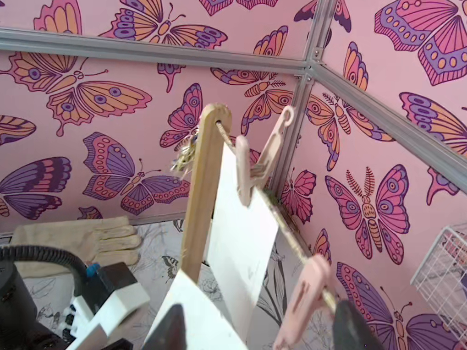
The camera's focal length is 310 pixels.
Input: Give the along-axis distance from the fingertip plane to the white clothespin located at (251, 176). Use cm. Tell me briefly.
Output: 12.9 centimetres ahead.
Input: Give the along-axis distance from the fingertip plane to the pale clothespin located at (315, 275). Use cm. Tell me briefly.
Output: 5.4 centimetres ahead.
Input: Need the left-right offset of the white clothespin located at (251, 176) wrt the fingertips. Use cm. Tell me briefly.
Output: About 0.8 centimetres to the left, I think.
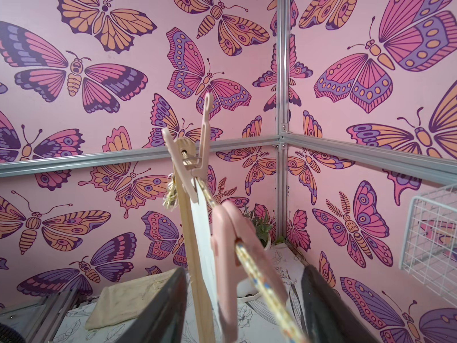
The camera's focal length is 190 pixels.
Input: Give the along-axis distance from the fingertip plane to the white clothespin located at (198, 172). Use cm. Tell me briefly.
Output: 6.6 centimetres ahead.
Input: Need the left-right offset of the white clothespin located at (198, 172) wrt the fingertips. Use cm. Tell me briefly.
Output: About 3.5 centimetres to the left, I think.
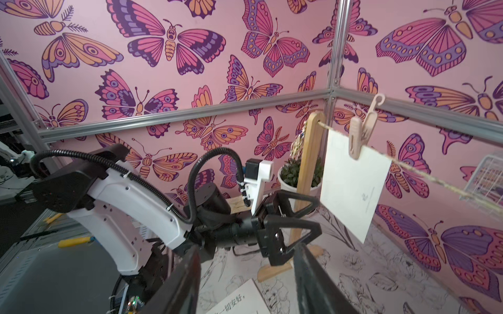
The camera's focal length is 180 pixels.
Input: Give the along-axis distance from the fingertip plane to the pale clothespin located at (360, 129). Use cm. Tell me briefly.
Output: 14.2 centimetres ahead.
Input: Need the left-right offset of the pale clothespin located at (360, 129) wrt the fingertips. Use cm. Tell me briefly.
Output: About 13.5 centimetres to the right, I think.
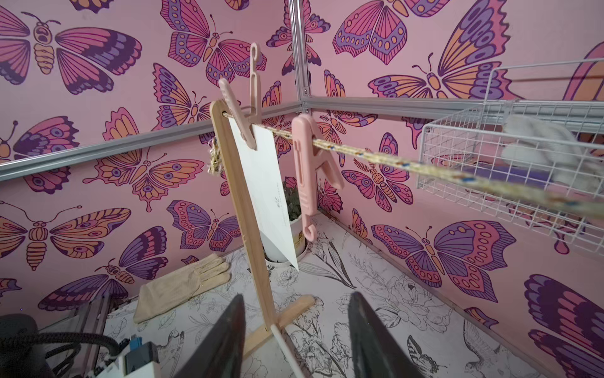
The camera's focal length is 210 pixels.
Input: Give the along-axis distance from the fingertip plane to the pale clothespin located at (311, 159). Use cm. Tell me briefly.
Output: 5.5 centimetres ahead.
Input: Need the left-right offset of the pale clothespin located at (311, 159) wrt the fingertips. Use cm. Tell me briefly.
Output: About 0.8 centimetres to the right, I think.
